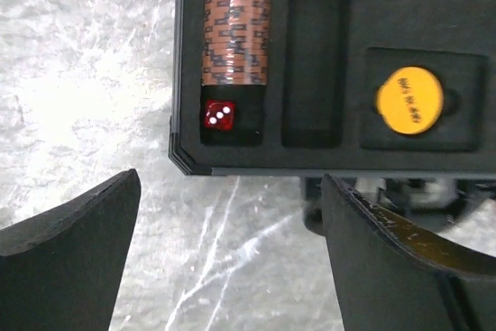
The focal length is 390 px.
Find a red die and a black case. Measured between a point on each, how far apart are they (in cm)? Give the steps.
Red die: pixel (221, 110), depth ≈ 24.7 cm
Black case: pixel (380, 27), depth ≈ 24.9 cm
Difference in the image plane ≈ 11.5 cm
Depth difference = 24.9 − 24.7 = 0.2 cm
Distance = √(difference in the image plane² + depth difference²) = √(11.5² + 0.2²) = 11.5 cm
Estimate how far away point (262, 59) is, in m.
0.231
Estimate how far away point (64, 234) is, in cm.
8.7
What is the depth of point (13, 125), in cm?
27.2
